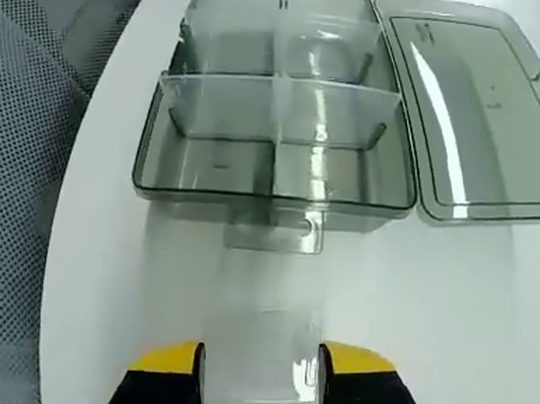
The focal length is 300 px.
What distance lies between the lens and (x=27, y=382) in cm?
11.2

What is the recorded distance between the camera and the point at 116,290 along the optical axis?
13.8 centimetres

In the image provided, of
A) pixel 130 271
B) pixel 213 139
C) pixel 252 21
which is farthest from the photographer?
pixel 252 21

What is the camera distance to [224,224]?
0.152 meters

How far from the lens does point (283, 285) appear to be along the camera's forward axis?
5.65 inches

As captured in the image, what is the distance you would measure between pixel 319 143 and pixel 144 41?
0.166 metres

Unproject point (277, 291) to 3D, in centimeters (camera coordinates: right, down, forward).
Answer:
(0.4, 4.4, 14.2)

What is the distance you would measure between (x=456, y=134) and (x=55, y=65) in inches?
11.42

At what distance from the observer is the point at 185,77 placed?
118 mm

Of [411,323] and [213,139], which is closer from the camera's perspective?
[411,323]

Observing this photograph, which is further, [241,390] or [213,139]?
[213,139]

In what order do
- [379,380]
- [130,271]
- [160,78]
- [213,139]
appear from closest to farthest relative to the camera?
[379,380], [160,78], [130,271], [213,139]

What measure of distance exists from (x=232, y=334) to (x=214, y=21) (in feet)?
0.686

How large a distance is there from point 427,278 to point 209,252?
122 millimetres

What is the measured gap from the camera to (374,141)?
15.4cm

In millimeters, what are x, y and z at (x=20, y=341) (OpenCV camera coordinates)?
(-158, 89, 121)

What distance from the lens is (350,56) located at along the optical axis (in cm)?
16.4

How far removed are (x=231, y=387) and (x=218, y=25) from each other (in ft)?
0.784

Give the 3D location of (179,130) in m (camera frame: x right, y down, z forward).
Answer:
(-0.050, -0.041, 0.158)

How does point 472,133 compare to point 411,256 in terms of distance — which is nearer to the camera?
point 472,133

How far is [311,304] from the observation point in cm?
14.1

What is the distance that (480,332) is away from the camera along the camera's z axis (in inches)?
5.35
